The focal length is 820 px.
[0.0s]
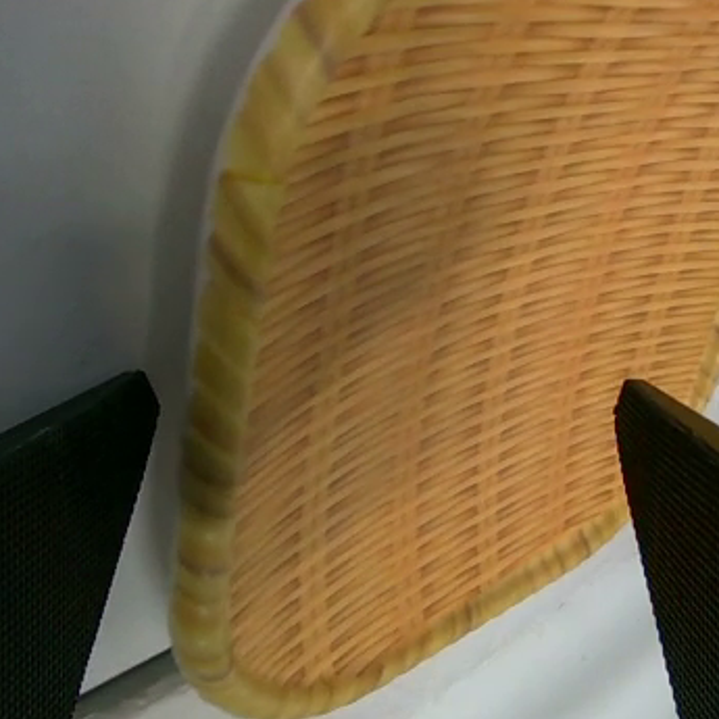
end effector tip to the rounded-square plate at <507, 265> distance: 54 mm.
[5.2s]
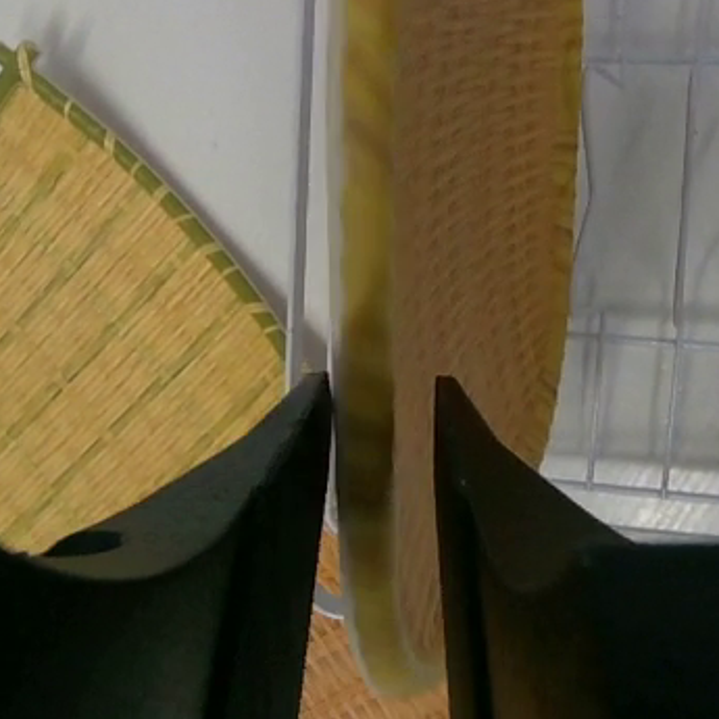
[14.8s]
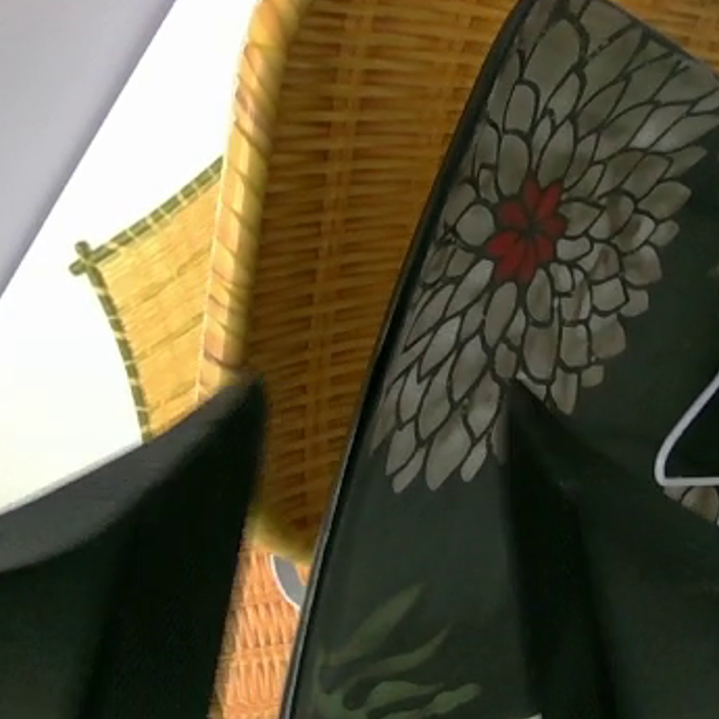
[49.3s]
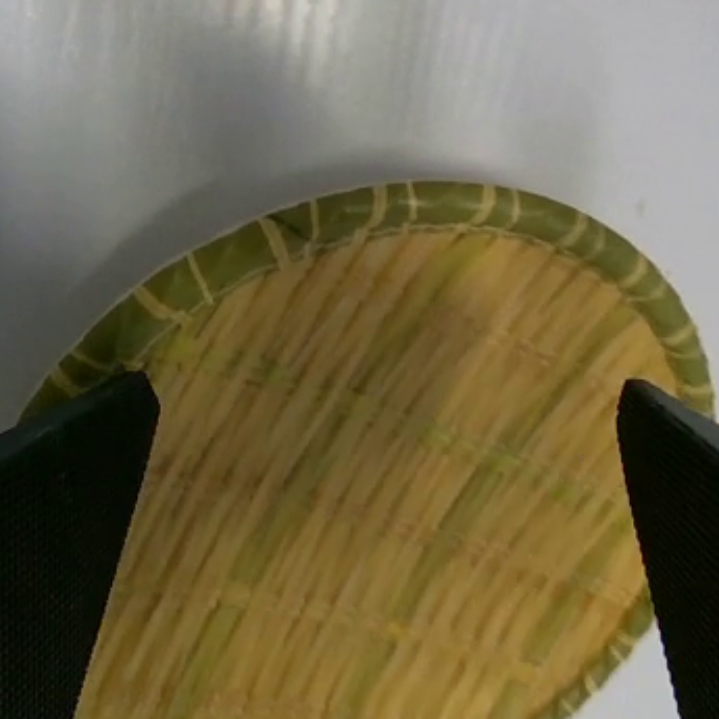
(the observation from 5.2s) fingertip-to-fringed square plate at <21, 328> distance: 296 mm.
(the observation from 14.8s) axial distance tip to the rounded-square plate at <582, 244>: 67 mm.
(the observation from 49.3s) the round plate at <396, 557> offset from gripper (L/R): 2 mm to the right.
